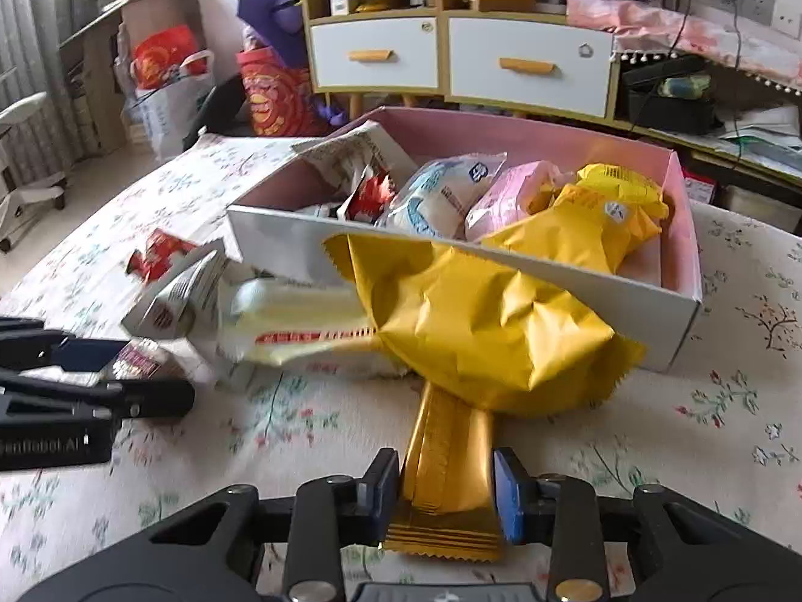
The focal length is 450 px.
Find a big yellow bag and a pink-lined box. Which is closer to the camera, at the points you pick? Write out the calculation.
Big yellow bag: at (490, 333), depth ≈ 14.7 cm
Pink-lined box: at (652, 303), depth ≈ 17.3 cm
Depths: 14.7 < 17.3
Closer to the camera: big yellow bag
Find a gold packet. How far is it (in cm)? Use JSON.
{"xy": [443, 514], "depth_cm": 12.6}
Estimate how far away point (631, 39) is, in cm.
67.5
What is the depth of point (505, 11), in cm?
75.2
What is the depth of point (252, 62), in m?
1.067
